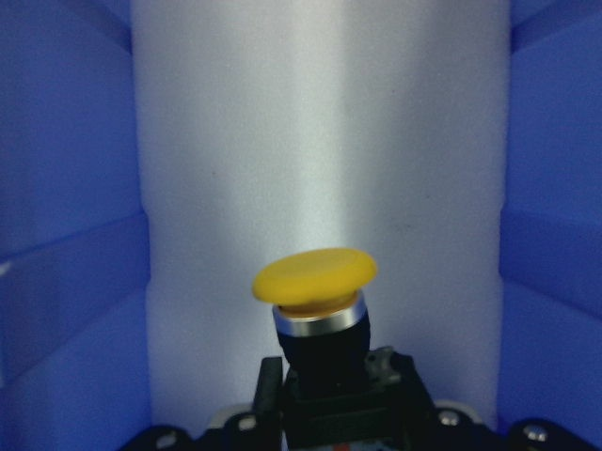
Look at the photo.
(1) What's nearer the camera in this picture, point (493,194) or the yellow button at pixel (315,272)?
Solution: yellow button at pixel (315,272)
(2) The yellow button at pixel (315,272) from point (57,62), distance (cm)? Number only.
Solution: 10.4
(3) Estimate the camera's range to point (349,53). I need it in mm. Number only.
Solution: 203
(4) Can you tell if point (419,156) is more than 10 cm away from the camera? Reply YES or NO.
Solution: YES.
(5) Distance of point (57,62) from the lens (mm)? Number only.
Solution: 136
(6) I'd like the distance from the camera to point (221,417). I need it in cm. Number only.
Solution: 11.4
